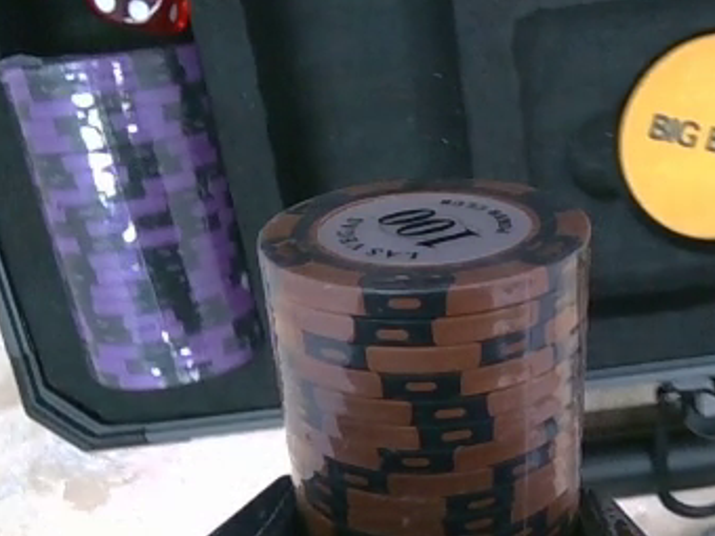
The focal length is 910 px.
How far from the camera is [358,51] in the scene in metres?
0.204

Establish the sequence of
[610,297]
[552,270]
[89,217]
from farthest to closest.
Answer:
[610,297], [89,217], [552,270]

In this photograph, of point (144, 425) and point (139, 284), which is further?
point (144, 425)

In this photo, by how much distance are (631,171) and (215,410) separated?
0.368ft

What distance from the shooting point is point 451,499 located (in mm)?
104

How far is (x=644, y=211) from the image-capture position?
0.211 m

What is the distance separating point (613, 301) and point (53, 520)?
188mm

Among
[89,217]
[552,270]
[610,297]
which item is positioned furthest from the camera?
[610,297]

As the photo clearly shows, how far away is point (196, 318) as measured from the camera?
197 mm

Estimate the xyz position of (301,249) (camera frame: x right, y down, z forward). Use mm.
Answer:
(-6, -2, 107)

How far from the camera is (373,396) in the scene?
101 mm

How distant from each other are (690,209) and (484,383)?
0.131 meters

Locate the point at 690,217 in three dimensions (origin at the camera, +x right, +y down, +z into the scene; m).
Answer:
(0.080, -0.012, 0.210)

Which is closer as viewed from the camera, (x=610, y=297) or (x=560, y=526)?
(x=560, y=526)

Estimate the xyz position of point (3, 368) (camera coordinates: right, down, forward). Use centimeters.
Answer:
(-10.1, 3.0, 27.7)

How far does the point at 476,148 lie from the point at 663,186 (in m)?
0.049

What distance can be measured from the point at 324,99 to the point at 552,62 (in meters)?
0.051

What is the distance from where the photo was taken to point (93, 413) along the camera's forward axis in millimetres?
221

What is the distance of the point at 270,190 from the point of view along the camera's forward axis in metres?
0.200

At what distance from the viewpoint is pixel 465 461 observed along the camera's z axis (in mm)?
103

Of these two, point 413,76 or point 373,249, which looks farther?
point 413,76

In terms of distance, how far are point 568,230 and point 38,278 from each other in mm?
139

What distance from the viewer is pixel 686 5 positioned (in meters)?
0.191
